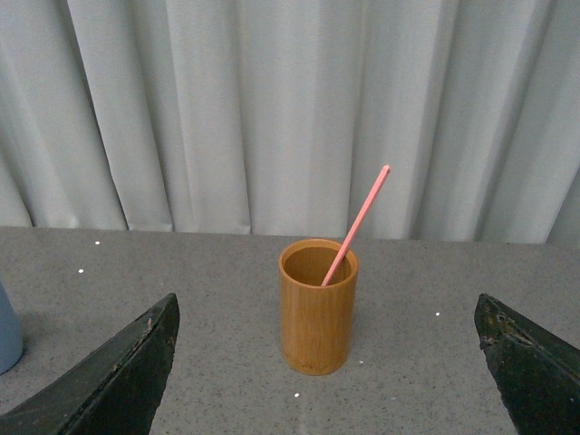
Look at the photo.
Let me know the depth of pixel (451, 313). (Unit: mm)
479 millimetres
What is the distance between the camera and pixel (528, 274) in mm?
551 millimetres
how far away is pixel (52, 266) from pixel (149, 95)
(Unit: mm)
309 millimetres
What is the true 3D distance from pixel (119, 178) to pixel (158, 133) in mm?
98 millimetres
